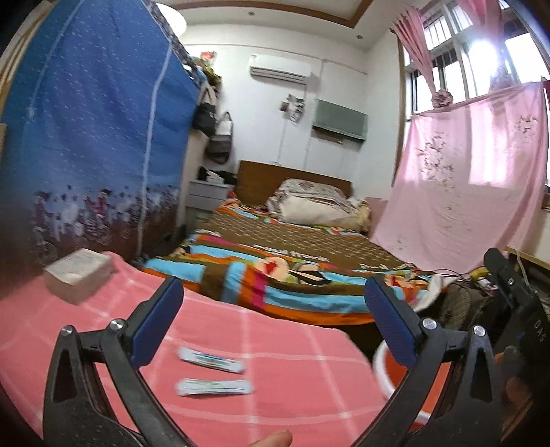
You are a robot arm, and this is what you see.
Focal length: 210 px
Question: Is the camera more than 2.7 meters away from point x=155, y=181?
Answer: No.

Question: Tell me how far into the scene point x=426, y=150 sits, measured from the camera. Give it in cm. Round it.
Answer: Roughly 129 centimeters.

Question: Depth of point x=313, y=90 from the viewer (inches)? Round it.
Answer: It's about 95 inches away.

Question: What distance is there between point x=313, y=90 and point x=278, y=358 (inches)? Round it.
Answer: Estimated: 116 inches.

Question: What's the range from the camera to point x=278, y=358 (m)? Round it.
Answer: Estimated at 0.24 meters.

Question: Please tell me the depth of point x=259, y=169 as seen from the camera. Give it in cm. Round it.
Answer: It's about 248 centimeters away.

